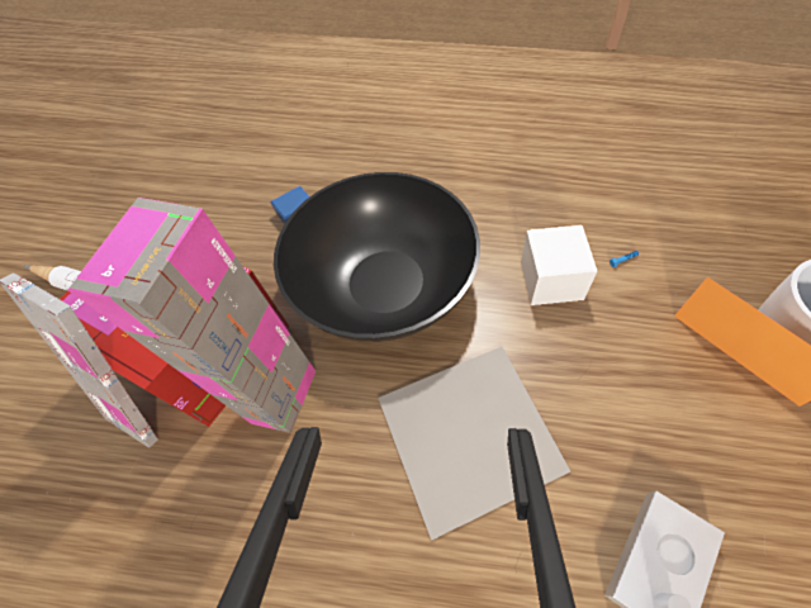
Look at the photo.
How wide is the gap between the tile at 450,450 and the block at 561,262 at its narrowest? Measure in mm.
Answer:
About 48 mm
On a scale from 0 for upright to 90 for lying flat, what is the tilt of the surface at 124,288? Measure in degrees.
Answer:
About 90 degrees
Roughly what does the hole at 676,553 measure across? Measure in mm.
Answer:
About 23 mm
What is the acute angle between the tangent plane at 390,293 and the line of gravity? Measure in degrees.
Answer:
About 90 degrees
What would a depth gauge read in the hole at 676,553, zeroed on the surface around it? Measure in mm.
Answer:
About 4 mm
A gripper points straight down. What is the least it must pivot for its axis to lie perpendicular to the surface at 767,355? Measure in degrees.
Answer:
About 90 degrees
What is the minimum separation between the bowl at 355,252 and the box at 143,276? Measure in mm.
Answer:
About 17 mm
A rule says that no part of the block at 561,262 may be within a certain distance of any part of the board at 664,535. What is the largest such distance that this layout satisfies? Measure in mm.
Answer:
About 158 mm
